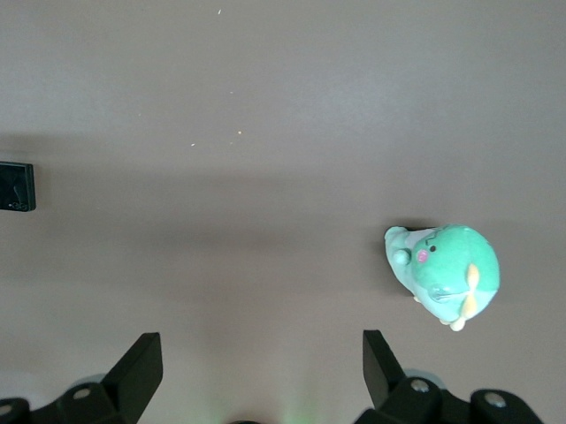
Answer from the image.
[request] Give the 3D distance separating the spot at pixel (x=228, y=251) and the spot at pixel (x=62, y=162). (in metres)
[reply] 0.32m.
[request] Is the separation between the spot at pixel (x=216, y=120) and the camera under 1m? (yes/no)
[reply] Yes.
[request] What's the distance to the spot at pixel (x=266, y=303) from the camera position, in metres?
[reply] 0.62m.
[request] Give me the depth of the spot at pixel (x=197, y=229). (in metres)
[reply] 0.59m.
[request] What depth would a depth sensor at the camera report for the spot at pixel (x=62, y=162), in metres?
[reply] 0.58m.
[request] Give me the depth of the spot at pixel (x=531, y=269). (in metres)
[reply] 0.57m.
